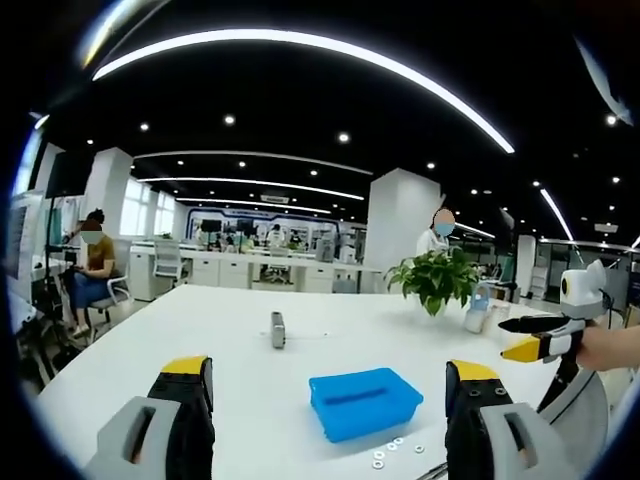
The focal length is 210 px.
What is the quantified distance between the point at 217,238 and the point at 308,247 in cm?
249.9

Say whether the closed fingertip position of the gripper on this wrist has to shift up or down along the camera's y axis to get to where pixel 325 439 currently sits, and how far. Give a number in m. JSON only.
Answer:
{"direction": "down", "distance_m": 0.209}

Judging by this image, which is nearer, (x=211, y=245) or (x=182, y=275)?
(x=182, y=275)

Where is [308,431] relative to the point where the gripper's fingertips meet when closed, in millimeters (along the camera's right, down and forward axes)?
(-41, 205, 128)

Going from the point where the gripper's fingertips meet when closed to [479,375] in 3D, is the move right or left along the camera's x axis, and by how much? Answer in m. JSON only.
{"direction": "right", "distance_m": 0.067}

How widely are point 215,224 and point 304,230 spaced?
2.386 meters

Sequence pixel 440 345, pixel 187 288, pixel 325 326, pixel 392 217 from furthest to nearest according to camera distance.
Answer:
1. pixel 392 217
2. pixel 187 288
3. pixel 325 326
4. pixel 440 345

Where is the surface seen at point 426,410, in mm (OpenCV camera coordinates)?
(176, 284, 294)

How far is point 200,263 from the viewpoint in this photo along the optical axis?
7.609 ft

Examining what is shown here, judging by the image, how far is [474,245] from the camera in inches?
182.74

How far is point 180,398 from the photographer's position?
0.055 metres

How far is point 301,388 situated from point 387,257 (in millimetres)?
3016

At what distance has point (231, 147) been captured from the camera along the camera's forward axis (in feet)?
9.761

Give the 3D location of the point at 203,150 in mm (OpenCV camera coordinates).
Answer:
(-2308, -1950, 2871)

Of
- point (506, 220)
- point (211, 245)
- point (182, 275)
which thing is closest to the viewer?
point (506, 220)

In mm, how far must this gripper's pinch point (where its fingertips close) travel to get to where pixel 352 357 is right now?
447

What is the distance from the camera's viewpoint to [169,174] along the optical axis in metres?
3.620

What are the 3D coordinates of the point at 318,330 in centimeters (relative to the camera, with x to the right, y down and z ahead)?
(-4.8, 23.7, 67.8)

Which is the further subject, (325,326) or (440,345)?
(325,326)

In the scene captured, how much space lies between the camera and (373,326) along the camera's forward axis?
76.1cm

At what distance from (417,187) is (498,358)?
3140 mm

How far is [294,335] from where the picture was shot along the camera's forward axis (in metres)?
0.610

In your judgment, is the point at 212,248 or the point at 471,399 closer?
the point at 471,399

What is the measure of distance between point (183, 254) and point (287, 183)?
3126mm

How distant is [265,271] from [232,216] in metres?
1.893

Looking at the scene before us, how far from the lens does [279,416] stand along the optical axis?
269 mm

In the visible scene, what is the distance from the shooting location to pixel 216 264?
238.4cm
